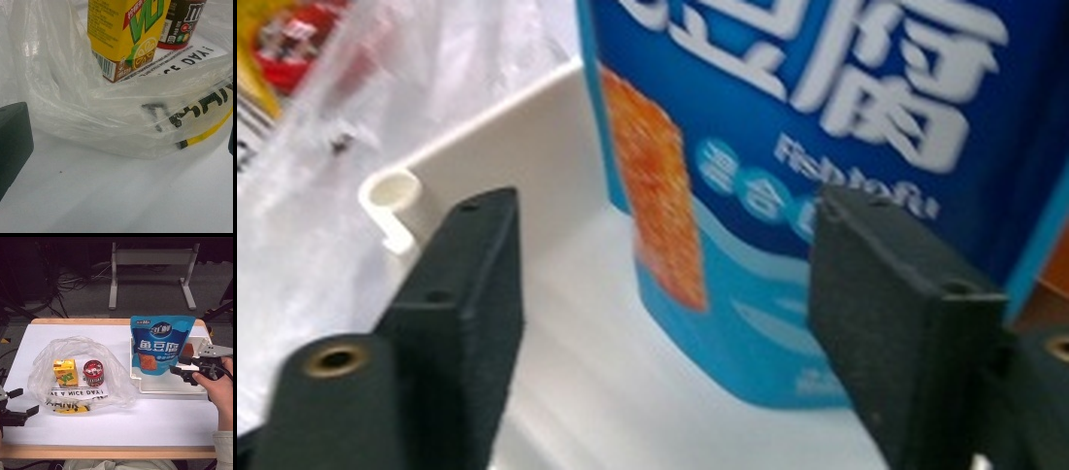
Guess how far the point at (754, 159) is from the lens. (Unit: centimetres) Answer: Maybe 16.7 cm.
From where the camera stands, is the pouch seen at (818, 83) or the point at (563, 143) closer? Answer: The pouch seen at (818, 83) is closest.
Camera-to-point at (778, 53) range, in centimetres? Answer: Approximately 14.9 cm.
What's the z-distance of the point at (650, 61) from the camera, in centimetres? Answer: The camera is 18.2 cm from the point at (650, 61).
